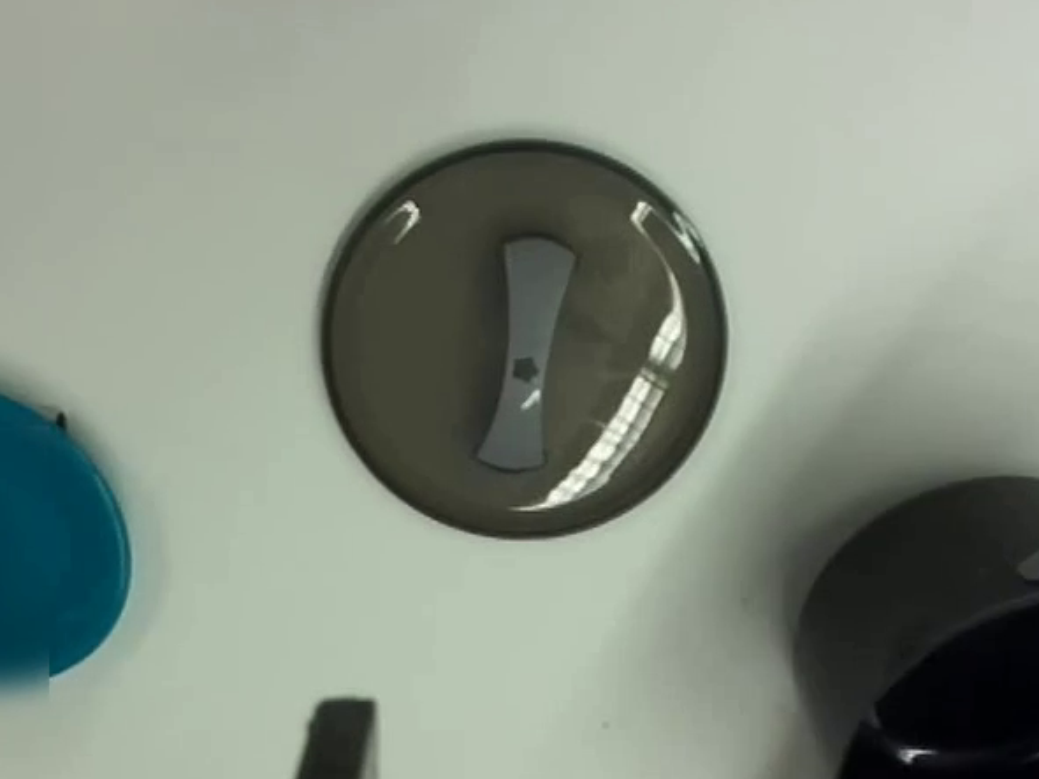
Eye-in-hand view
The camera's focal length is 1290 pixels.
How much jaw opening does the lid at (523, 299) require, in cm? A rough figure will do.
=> 11 cm.
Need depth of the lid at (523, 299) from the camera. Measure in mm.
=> 353 mm.
